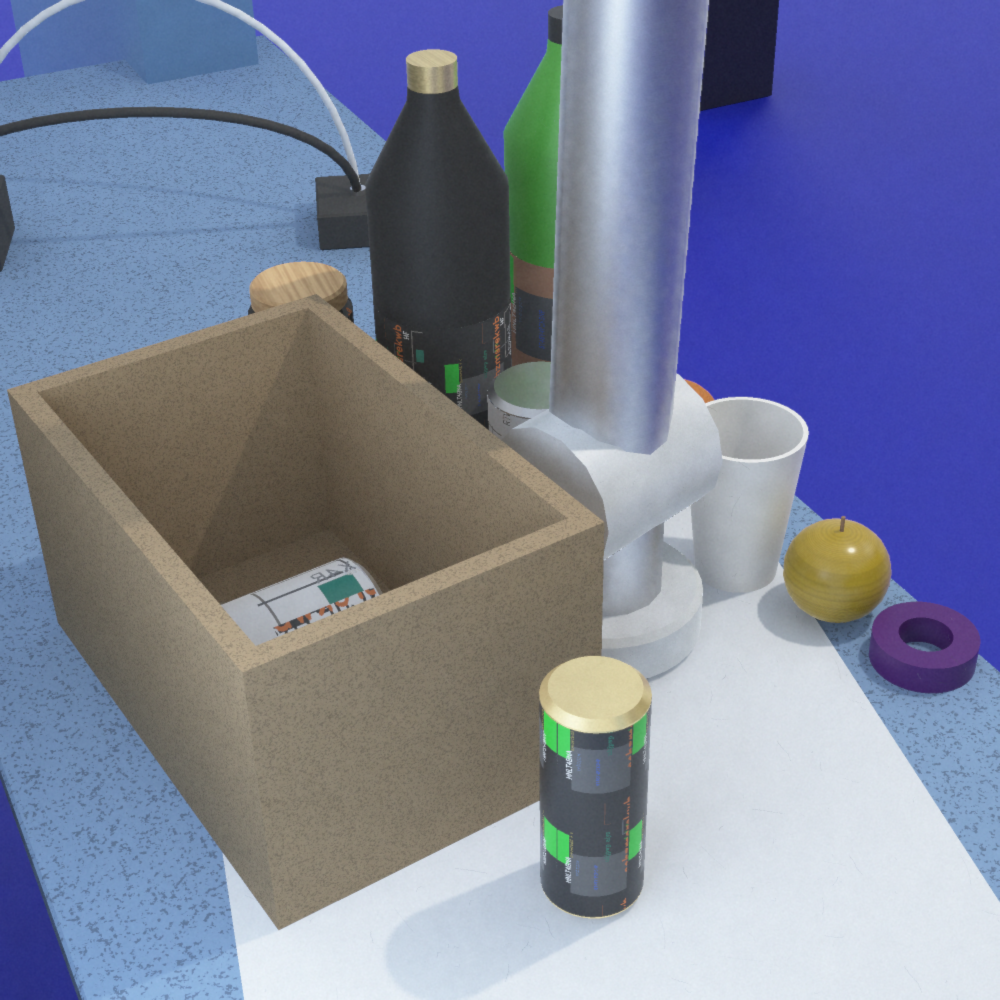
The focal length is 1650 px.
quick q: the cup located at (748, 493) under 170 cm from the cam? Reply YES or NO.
YES

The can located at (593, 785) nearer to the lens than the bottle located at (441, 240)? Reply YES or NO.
YES

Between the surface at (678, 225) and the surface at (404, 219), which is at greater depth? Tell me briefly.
The farther one is the surface at (404, 219).

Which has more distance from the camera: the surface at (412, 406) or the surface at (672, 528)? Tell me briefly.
The more distant is the surface at (672, 528).

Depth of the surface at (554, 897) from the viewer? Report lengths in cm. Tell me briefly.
Close to 83.3 cm.

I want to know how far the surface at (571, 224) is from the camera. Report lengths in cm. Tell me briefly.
Looks like 84.5 cm.

